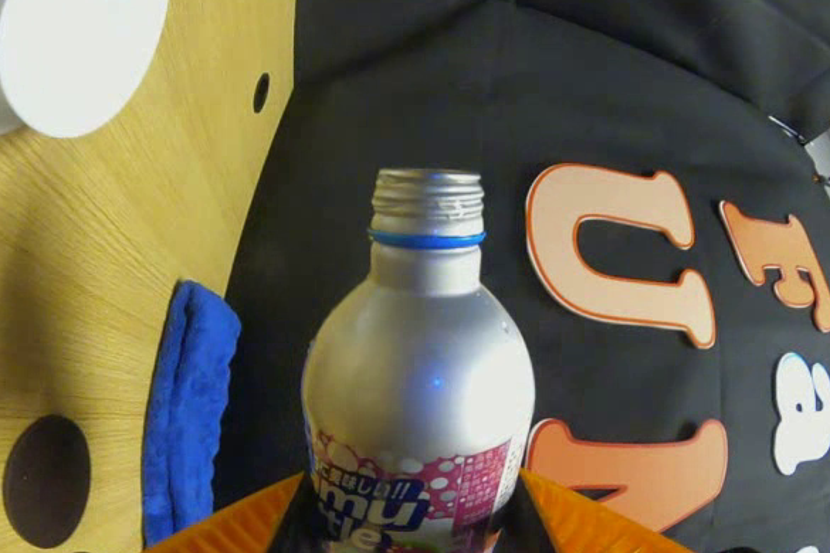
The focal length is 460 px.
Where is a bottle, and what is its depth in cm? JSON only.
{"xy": [419, 379], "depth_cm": 9.1}
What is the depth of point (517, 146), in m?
0.601
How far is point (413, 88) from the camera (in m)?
0.619
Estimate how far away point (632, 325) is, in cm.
51.9
